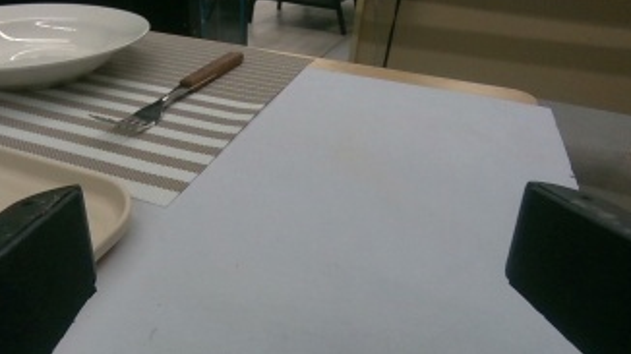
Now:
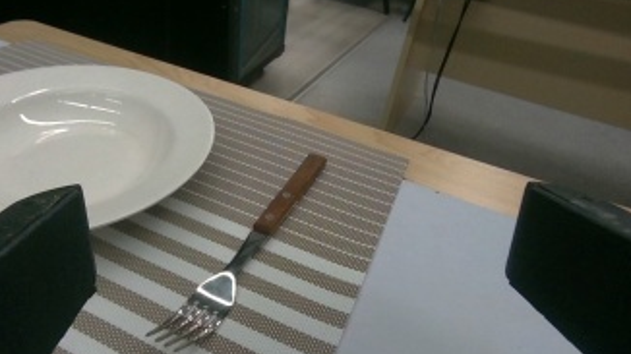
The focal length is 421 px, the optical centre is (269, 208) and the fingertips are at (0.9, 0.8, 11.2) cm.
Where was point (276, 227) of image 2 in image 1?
[198, 87]
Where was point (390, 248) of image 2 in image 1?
[290, 97]
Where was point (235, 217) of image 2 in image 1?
[165, 85]
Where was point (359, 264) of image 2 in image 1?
[261, 102]
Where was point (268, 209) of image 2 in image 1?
[190, 75]
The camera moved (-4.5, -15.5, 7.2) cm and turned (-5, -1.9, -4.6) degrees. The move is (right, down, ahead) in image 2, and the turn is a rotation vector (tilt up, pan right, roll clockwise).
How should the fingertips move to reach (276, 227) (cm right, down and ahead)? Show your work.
Match in image 1: (198, 87)
Lens distortion: small
Without the rotation = (198, 87) rotated by (5, 1.9, 4.6) degrees = (222, 42)
Disparity in y = 42 − 227 = -185 px
Pixels from centre = 42 − 208 = -166 px
Depth = (focal length × move down − pixels from centre × move ahead) / disparity = (421 × (-15.5) − (-166) × 7.2) / (-185) = (-6525.5 − (-1195.2)) / (-185) = -5330.3 / (-185) = 28.8 cm
Right of the camera = (x − centre x) × depth / focal length = (276 − 269) × 28.8 / 421 = 0.5 cm
Down from the camera = (y − centre y) × depth / focal length = (227 − 208) × 28.8 / 421 = 1.3 cm
From the fingertips = (right, down, depth) − fingertips = (0.5, 1.3, 28.8) − (0.9, 0.8, 11.2) = (-0.4, 0.5, 17.6) cm
Between the fingers? no
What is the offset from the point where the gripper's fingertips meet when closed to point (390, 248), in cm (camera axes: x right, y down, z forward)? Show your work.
Match in image 1: (290, 97)
Lens distortion: small
Without the rotation = (290, 97) rotated by (5, 1.9, 4.6) degrees = (315, 59)
Disparity in y = 59 − 248 = -189 px
Pixels from centre = 59 − 208 = -149 px
Depth = (focal length × move down − pixels from centre × move ahead) / disparity = (421 × (-15.5) − (-149) × 7.2) / (-189) = (-6525.5 − (-1072.8)) / (-189) = -5452.7 / (-189) = 28.9 cm
Right of the camera = (x − centre x) × depth / focal length = (390 − 269) × 28.9 / 421 = 8.3 cm
Down from the camera = (y − centre y) × depth / focal length = (248 − 208) × 28.9 / 421 = 2.7 cm
From the fingertips = (right, down, depth) − fingertips = (8.3, 2.7, 28.9) − (0.9, 0.8, 11.2) = (7.4, 1.9, 17.7) cm
Between the fingers? no
